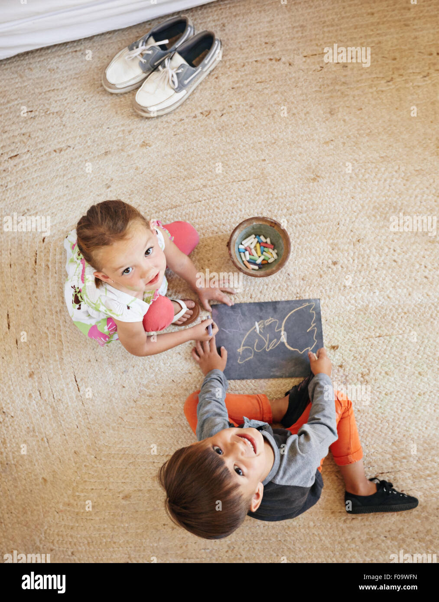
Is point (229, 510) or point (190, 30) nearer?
point (229, 510)

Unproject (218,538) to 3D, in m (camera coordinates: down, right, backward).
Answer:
(0.45, 0.00, -0.81)

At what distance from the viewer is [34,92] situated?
4.04ft

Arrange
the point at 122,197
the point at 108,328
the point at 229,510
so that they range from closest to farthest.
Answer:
the point at 229,510
the point at 108,328
the point at 122,197

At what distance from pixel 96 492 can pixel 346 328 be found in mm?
762

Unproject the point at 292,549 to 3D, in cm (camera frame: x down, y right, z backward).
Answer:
(61, 18, -104)

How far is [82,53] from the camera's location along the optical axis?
123 centimetres

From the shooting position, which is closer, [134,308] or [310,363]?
[134,308]

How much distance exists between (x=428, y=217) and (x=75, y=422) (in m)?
1.06

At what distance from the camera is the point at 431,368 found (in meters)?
1.06

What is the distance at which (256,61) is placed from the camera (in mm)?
1172

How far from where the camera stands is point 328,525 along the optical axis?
104 cm

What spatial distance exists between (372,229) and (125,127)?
2.41 feet

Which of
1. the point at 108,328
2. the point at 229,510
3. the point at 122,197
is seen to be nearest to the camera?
the point at 229,510

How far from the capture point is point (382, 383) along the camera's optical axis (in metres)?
1.06

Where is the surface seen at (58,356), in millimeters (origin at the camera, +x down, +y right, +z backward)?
(149, -430, -1130)

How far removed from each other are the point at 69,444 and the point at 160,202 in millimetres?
683

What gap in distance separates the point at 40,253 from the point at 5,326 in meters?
0.22

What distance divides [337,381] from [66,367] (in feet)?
2.32

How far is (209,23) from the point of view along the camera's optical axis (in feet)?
3.93

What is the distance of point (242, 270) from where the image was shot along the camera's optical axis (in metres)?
1.03

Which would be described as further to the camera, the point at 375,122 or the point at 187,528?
the point at 375,122

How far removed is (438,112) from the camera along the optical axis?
111cm
